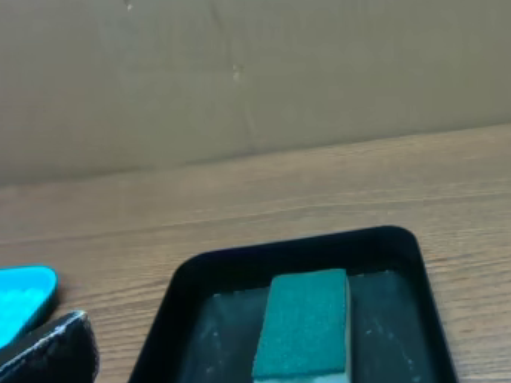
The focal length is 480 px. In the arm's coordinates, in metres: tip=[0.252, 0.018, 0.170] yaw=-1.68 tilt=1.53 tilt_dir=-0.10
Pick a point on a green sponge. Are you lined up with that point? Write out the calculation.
Green sponge: pixel (303, 352)
Spot straight below the gripper: below the image
Offset right in the image ~ -0.040 m
Offset up in the image ~ 0.138 m
Image right, in the arm's axes = (cos(yaw), sin(yaw)) = (cos(-1.68), sin(-1.68)) = (-0.109, -0.994)
Image up, in the arm's axes = (-sin(yaw), cos(yaw)) = (0.994, -0.109)
Move = offset right * image right + offset up * image up = -0.040 * (-0.109, -0.994) + 0.138 * (0.994, -0.109) = (0.142, 0.025) m
Target = tip + move = (0.252, 0.018) + (0.142, 0.025) = (0.394, 0.043) m
Length of the move = sqrt(0.142**2 + 0.025**2) = 0.144 m
Lined up (within 0.02 m)? 0.144 >= 0.02, so no
